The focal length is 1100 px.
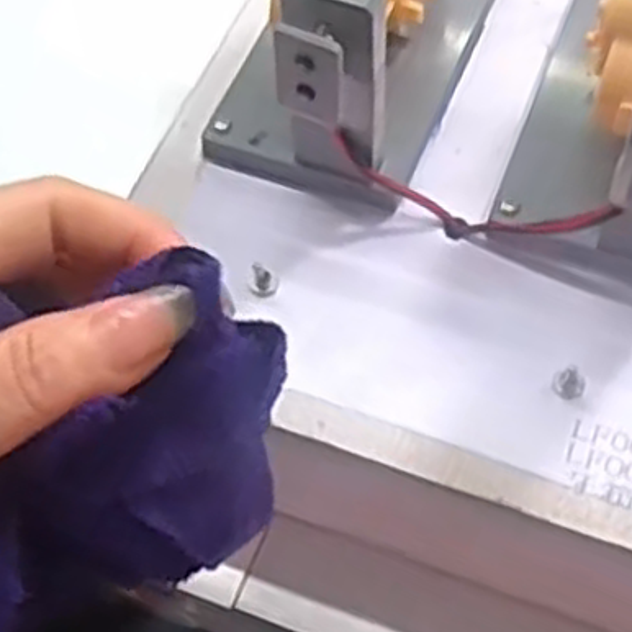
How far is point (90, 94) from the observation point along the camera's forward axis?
66.2cm

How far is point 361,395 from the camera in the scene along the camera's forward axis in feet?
1.031

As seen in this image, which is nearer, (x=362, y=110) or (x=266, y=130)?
(x=362, y=110)

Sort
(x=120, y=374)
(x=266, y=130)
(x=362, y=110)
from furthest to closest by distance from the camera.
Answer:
1. (x=266, y=130)
2. (x=362, y=110)
3. (x=120, y=374)

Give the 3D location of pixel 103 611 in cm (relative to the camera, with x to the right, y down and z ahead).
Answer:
(-10.5, 14.6, 54.2)

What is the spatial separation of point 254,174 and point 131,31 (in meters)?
0.330

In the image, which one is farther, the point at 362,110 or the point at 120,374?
the point at 362,110

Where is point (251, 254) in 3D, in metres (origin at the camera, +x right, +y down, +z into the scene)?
(-0.020, -0.019, 0.343)

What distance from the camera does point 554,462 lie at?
0.306 metres

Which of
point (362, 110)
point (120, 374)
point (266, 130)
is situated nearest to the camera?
point (120, 374)

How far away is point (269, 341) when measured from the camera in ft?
0.816

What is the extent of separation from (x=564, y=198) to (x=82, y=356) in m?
0.178

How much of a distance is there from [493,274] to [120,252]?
0.140 meters

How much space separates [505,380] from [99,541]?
13.3cm

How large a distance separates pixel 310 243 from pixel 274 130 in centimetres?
4.0

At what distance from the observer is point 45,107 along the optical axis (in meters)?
0.651

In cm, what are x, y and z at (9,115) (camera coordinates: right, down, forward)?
(-18.0, -11.8, 64.2)

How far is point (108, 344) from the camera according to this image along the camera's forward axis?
222 mm

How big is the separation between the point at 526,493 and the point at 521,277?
0.072 metres

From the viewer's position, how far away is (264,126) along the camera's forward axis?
35.6 cm

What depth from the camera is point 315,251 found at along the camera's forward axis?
345 mm

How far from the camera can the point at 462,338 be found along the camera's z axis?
32.9 cm
